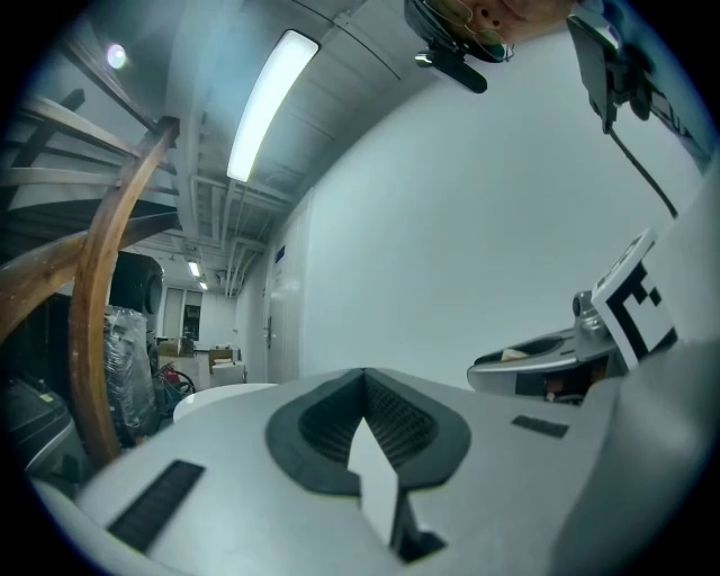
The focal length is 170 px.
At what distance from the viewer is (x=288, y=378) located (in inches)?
43.19

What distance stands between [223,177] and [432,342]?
2253 mm

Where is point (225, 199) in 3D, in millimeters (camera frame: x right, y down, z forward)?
(-1437, -937, 1391)

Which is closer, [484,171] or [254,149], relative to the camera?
[484,171]

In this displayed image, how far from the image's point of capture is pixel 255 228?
2135mm

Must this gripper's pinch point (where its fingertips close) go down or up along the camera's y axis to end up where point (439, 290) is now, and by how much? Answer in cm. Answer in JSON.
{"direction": "up", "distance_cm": 4.6}

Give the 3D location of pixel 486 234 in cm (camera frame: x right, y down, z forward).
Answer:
(30.4, -13.1, 34.9)

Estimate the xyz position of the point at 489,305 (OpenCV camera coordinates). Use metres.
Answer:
(0.290, 0.039, 0.329)

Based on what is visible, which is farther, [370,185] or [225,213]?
[225,213]

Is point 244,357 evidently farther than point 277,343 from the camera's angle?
Yes

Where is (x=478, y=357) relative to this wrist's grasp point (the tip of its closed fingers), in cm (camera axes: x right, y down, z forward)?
(26.0, 10.5, 21.7)

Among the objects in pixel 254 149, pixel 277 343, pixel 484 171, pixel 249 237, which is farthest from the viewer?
pixel 249 237

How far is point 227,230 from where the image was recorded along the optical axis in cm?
204.1

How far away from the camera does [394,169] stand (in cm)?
60.0

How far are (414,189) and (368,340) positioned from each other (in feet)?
1.81

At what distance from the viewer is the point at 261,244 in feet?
7.17

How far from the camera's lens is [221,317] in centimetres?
355.2

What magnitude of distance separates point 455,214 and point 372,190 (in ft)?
1.32

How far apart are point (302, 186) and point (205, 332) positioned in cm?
415.1

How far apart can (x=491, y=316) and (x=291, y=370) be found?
3.840 feet

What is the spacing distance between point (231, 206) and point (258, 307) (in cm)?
135.9

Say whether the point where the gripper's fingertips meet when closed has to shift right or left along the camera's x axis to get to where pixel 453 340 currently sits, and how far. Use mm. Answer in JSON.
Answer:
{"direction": "right", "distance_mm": 219}

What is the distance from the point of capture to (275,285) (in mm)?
1570

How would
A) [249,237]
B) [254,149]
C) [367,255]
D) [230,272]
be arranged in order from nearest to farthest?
1. [367,255]
2. [254,149]
3. [249,237]
4. [230,272]

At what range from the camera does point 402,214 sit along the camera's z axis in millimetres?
549

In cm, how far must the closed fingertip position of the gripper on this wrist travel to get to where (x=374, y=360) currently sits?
48.3

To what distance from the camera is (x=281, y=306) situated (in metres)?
1.34
